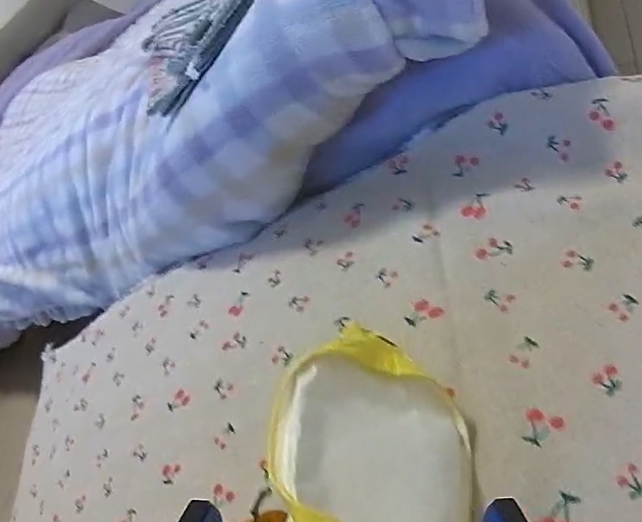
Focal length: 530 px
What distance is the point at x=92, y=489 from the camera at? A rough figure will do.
284 mm.
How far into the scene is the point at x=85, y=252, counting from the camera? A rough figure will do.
513 mm.
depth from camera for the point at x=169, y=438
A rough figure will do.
274 mm.
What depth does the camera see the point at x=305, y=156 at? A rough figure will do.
307 mm.
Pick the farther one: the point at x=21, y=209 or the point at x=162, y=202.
The point at x=21, y=209.
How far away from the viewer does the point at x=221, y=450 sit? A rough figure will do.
247 mm.
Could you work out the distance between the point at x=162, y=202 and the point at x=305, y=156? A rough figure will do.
100 mm.
